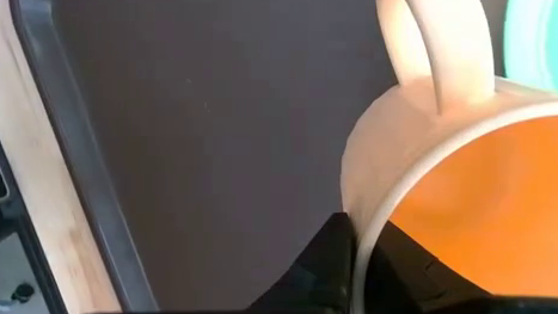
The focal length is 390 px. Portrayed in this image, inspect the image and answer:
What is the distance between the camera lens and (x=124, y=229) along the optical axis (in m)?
0.38

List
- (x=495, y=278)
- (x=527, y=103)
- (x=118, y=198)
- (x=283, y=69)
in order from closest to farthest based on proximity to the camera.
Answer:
1. (x=527, y=103)
2. (x=495, y=278)
3. (x=283, y=69)
4. (x=118, y=198)

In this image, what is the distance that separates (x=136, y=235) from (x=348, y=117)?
227 millimetres

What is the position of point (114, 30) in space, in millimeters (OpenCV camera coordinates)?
(-141, -109, 346)

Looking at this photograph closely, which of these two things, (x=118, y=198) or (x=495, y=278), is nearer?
(x=495, y=278)

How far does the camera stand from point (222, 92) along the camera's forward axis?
1.085ft

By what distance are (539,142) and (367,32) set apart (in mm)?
202

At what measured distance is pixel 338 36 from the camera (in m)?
0.30

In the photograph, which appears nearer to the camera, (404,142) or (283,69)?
(404,142)

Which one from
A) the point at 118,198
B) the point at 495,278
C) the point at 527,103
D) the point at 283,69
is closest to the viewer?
the point at 527,103

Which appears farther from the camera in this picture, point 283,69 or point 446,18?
point 283,69

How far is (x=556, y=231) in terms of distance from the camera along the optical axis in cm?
11.5

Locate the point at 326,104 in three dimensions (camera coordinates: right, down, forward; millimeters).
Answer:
(39, -42, 310)

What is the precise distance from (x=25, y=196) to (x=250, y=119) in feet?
0.81

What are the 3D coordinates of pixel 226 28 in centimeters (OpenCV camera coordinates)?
(-4.2, -10.5, 32.0)

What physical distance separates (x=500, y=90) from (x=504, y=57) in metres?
0.21

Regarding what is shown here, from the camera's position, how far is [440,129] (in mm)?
78

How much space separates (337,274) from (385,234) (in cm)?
2.2

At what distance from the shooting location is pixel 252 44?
31.7 centimetres

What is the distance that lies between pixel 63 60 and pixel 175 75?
106 mm

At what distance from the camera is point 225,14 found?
319 millimetres

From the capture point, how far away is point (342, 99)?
0.31 metres

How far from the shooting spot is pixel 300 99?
315 millimetres
